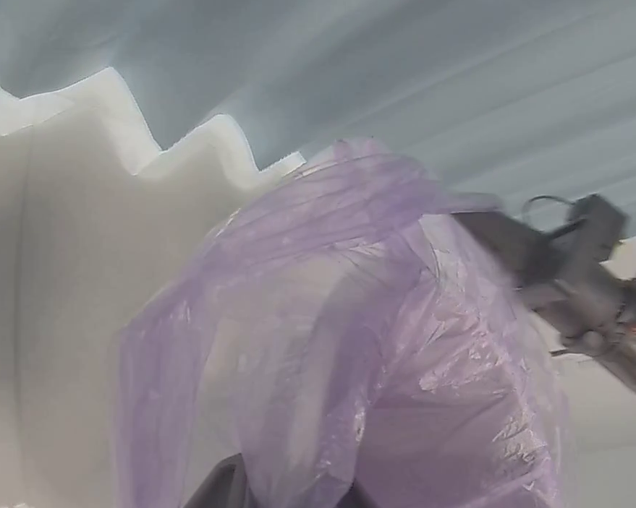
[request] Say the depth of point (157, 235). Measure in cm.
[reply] Approximately 46.7 centimeters.
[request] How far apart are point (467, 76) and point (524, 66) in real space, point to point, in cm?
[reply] Around 8.9 centimeters, point to point.
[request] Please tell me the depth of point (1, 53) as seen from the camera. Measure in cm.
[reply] Maybe 26.8 centimeters.
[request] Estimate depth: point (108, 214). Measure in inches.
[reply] I'd estimate 16.4 inches.
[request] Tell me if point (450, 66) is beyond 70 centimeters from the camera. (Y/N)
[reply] N.
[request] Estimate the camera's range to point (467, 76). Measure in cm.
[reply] About 51.8 centimeters.
